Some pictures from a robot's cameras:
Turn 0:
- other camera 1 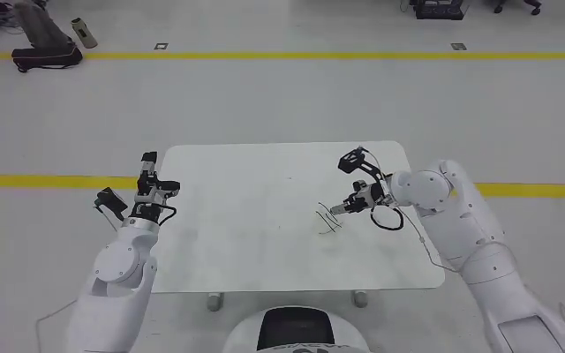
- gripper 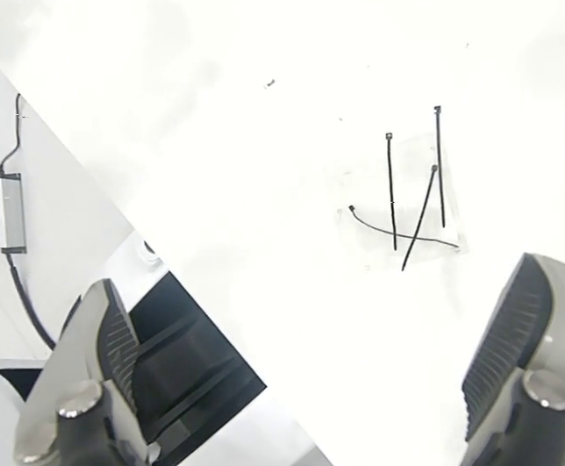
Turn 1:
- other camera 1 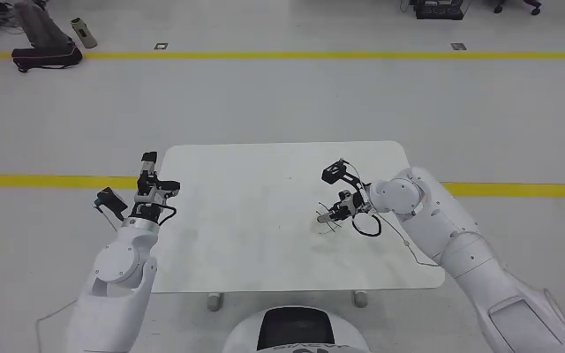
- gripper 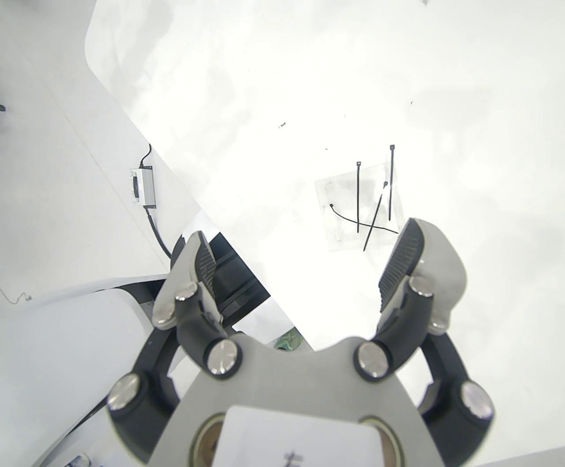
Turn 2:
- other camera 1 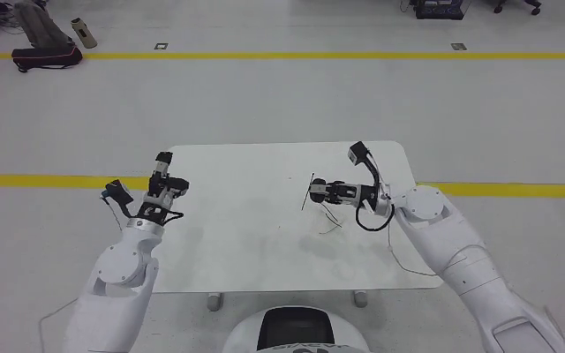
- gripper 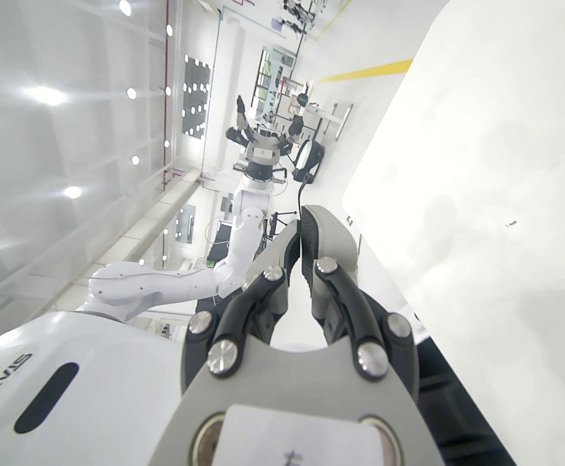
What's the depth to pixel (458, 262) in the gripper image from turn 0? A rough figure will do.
The depth of pixel (458, 262) in the gripper image from turn 0 is 311 millimetres.
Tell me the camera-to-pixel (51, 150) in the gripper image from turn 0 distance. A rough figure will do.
The distance from the camera to pixel (51, 150) in the gripper image from turn 0 is 1433 millimetres.
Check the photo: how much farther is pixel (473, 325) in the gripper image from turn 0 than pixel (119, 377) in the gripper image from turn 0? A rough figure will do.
The distance from the camera to pixel (473, 325) in the gripper image from turn 0 exceeds that to pixel (119, 377) in the gripper image from turn 0 by 212 millimetres.
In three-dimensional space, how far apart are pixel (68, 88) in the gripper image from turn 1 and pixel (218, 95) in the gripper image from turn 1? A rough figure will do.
A straight line from pixel (68, 88) in the gripper image from turn 1 to pixel (218, 95) in the gripper image from turn 1 would be 2278 millimetres long.
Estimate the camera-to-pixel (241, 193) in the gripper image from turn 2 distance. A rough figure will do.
The distance from the camera to pixel (241, 193) in the gripper image from turn 2 is 465 millimetres.
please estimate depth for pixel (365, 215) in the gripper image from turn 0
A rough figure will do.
Seen from the camera, pixel (365, 215) in the gripper image from turn 0 lies at a depth of 341 millimetres.
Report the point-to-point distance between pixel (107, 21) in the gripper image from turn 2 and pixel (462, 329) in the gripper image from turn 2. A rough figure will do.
A string stretched from pixel (107, 21) in the gripper image from turn 2 to pixel (462, 329) in the gripper image from turn 2 would measure 7288 millimetres.
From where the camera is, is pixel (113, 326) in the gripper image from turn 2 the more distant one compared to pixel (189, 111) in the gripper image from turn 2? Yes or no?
No
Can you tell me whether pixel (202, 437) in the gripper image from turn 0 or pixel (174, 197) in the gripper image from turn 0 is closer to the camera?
Out of pixel (202, 437) in the gripper image from turn 0 and pixel (174, 197) in the gripper image from turn 0, closest to the camera is pixel (174, 197) in the gripper image from turn 0.
